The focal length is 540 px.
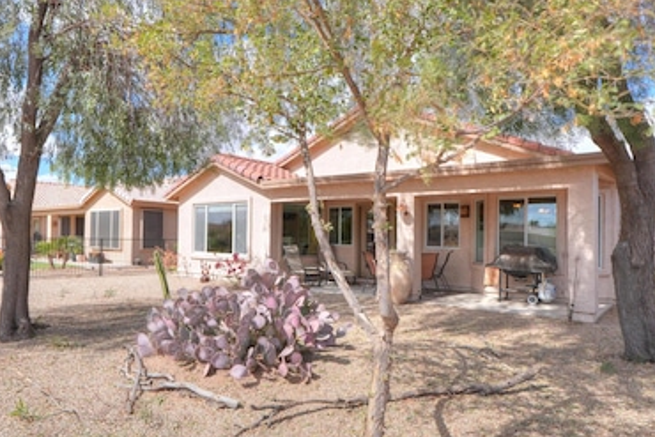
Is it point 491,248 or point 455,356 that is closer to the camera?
point 455,356

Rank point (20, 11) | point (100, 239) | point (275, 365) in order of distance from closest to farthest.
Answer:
point (275, 365), point (20, 11), point (100, 239)

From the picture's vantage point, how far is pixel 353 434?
14.5 feet

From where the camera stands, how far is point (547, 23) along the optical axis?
3456 mm

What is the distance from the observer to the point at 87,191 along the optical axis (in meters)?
25.9

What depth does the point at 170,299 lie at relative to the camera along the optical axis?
659 centimetres

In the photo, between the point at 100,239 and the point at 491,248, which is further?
the point at 100,239

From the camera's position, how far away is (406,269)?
38.2 ft

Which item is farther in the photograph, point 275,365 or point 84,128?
point 84,128

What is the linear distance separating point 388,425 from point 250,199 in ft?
37.6

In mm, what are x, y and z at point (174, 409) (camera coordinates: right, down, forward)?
(-1428, 1778, 4939)

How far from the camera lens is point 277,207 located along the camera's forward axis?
15.4 m

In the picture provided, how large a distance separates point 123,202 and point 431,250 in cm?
1485

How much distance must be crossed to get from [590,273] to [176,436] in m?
7.90

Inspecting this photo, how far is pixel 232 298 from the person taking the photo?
613 centimetres

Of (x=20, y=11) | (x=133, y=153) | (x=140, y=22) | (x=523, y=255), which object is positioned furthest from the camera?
(x=523, y=255)

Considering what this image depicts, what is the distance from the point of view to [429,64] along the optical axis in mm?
3680

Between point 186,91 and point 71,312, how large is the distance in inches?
304

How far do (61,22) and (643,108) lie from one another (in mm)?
7165

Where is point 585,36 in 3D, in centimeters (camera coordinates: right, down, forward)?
(144, -102, 314)

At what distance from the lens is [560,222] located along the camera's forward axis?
1213cm

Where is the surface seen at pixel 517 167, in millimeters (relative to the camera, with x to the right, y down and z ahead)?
(3565, -960, 10421)

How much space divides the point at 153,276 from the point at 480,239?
1095 cm
